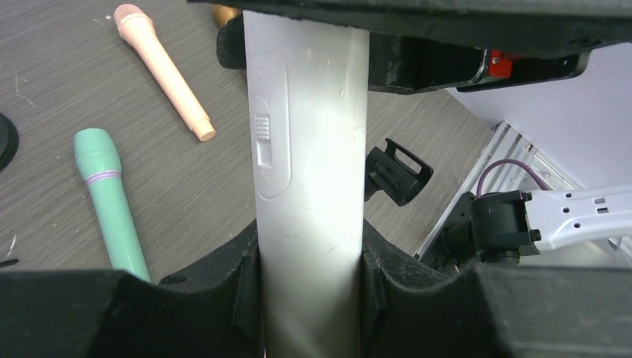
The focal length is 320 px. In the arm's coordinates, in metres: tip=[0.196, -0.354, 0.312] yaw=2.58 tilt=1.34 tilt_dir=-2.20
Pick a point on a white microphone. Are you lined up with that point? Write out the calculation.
White microphone: pixel (309, 186)
Going straight down, the gripper lands at: (310, 219)
Offset right in the picture ~ -0.016 m
Offset up in the picture ~ -0.012 m (measured parallel to the ground, though from here the point appears above the landing spot)
Picture right, in the arm's axes = (cos(yaw), sin(yaw)) = (cos(2.58), sin(2.58)) = (-0.846, 0.533)
Picture up, in the arm's axes = (-sin(yaw), cos(yaw)) = (-0.533, -0.846)
Move = offset right * picture right + offset up * picture up = -0.016 * (-0.846, 0.533) + (-0.012) * (-0.533, -0.846) = (0.020, 0.002) m
Target = tip + move = (0.196, -0.354) + (0.020, 0.002) = (0.216, -0.352) m
Length of the move = sqrt(0.020**2 + 0.002**2) = 0.02010 m
Lined up (within 0.02 m)? 0.02010 >= 0.02, so no
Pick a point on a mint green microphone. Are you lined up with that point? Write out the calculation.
Mint green microphone: pixel (112, 201)
Going straight down, the gripper lands at: (310, 219)
Offset right in the picture ~ -0.167 m
Offset up in the picture ~ 0.091 m
Picture right, in the arm's axes = (cos(yaw), sin(yaw)) = (cos(2.58), sin(2.58)) = (-0.846, 0.533)
Picture up, in the arm's axes = (-sin(yaw), cos(yaw)) = (-0.533, -0.846)
Move = offset right * picture right + offset up * picture up = -0.167 * (-0.846, 0.533) + 0.091 * (-0.533, -0.846) = (0.093, -0.166) m
Target = tip + move = (0.196, -0.354) + (0.093, -0.166) = (0.289, -0.520) m
Length of the move = sqrt(0.093**2 + (-0.166)**2) = 0.190 m
Lined up (within 0.02 m)? 0.190 >= 0.02, so no
